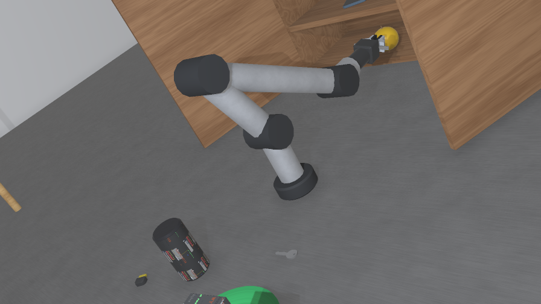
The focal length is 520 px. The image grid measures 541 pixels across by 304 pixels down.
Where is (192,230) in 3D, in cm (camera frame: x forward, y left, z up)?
(122.6, 18.5, -18.5)

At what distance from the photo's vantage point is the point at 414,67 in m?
1.398

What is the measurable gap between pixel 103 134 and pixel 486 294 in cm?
191.9

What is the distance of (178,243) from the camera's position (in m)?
1.010

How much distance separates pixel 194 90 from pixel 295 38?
786mm

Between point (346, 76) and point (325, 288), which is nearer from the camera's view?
point (325, 288)

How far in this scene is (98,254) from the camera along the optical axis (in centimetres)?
134.8

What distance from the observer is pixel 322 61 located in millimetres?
1714

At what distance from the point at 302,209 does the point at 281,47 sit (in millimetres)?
738

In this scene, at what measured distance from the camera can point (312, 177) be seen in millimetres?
1123

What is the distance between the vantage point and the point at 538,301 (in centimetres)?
66.2

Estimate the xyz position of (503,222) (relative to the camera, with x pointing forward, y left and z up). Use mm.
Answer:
(799, -359, -108)

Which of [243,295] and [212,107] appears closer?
[243,295]

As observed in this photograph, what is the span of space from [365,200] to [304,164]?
0.663ft

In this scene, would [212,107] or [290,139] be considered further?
[212,107]

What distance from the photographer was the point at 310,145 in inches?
51.40

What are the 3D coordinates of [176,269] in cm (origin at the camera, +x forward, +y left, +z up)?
(104.4, 18.9, -23.8)

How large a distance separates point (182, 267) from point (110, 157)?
3.481 ft

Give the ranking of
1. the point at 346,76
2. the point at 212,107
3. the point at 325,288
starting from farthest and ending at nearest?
the point at 212,107
the point at 346,76
the point at 325,288

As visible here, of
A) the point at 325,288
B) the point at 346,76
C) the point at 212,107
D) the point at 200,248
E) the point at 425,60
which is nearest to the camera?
the point at 325,288

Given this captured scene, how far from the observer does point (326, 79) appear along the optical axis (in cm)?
114.7

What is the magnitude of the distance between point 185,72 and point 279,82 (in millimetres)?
208

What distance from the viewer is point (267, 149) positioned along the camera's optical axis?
109.2 centimetres
